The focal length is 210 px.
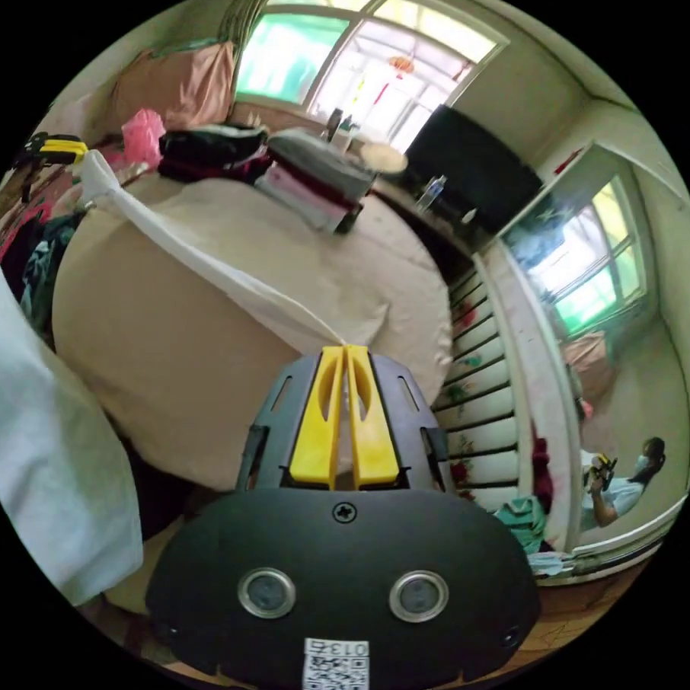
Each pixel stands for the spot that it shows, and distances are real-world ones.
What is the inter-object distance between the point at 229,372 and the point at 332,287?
358mm

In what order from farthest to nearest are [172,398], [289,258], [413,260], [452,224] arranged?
[452,224] → [413,260] → [289,258] → [172,398]

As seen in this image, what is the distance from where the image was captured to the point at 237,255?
1.625ft

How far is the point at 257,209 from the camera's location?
0.606m

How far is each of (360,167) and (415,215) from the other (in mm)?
719

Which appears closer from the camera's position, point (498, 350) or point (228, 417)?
point (228, 417)

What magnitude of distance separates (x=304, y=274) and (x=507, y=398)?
3.275ft

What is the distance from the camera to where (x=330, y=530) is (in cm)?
3.9

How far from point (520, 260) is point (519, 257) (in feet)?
0.125

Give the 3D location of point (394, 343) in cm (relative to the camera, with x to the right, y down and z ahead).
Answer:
(14.4, -0.4, 60.7)

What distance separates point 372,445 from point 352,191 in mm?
796

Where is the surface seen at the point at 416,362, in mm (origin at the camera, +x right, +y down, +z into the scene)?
(216, 50, 618)

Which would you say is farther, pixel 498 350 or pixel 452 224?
pixel 452 224

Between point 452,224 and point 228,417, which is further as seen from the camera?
point 452,224

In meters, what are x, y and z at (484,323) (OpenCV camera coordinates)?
(0.844, -0.134, 1.129)

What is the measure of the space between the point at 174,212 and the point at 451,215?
1715 millimetres

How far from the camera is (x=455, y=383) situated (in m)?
1.156

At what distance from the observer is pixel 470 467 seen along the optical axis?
799 mm

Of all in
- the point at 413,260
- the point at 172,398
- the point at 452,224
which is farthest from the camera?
the point at 452,224

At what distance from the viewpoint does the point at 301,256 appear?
1.951ft

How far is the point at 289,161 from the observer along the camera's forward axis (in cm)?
55.7

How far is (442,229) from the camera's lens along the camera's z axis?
1304 millimetres

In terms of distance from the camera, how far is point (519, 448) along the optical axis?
0.633m
